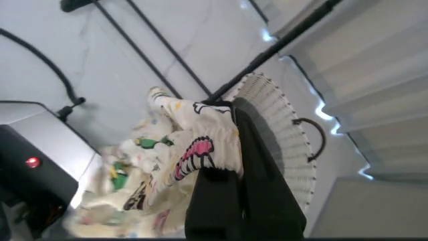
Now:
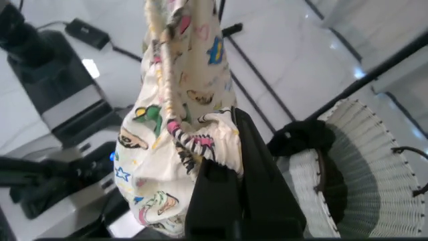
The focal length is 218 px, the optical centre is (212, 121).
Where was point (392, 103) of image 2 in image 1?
[294, 64]
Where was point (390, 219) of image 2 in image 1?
[291, 184]
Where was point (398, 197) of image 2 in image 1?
[297, 163]
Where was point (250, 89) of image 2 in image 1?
[156, 59]
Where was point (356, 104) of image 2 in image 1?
[262, 78]
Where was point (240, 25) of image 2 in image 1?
out of view
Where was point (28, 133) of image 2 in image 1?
out of view
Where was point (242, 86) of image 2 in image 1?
[146, 57]
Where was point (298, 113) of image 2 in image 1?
[211, 83]
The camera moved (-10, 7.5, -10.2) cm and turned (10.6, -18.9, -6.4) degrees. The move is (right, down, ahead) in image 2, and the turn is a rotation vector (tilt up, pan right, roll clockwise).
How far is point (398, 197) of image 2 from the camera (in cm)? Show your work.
In image 1: (297, 163)
Lens distortion: small
Without the rotation = (297, 163) rotated by (-10.6, 18.9, 6.4) degrees = (397, 239)
Disparity in y = 239 - 197 = 42 px
Pixels from centre = 239 - 121 = 118 px
Depth = (focal length * move down - pixels from centre * move ahead) / disparity = (218 * 7.5 - 118 * (-10.2)) / 42 = (1635 - (-1203.6)) / 42 = 2838.6 / 42 = 67.6 cm
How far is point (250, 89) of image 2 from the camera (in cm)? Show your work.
In image 1: (156, 59)
Lens distortion: small
Without the rotation = (156, 59) rotated by (-10.6, 18.9, 6.4) degrees = (234, 101)
Disparity in x = 234 - 250 = -16 px
Pixels from centre = 234 - 212 = 22 px
Depth = (focal length * move right - pixels from centre * move ahead) / disparity = (218 * (-10) - 22 * (-10.2)) / (-16) = (-2180 - (-224.4)) / (-16) = -1955.6 / (-16) = 122.2 cm
